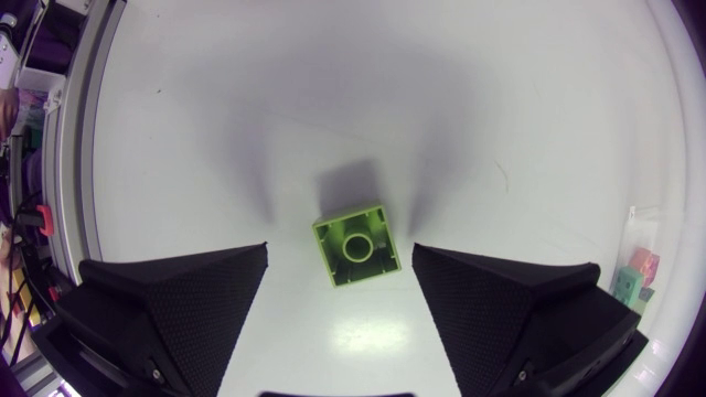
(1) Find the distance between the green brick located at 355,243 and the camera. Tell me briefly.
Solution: The green brick located at 355,243 lies at roughly 4.4 inches from the camera.
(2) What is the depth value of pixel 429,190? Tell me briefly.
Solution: From the lens, pixel 429,190 is about 4.9 inches away.
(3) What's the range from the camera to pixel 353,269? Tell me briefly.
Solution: The range from the camera to pixel 353,269 is 4.4 inches.
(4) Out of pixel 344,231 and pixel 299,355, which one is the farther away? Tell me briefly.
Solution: Checking pixel 344,231 against pixel 299,355, the farther from the camera turns out to be pixel 299,355.
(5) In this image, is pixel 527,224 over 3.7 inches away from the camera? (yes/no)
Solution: Yes
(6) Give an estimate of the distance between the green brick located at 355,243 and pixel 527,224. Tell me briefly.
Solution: Going straight from the green brick located at 355,243 to pixel 527,224 covers 4.2 inches.
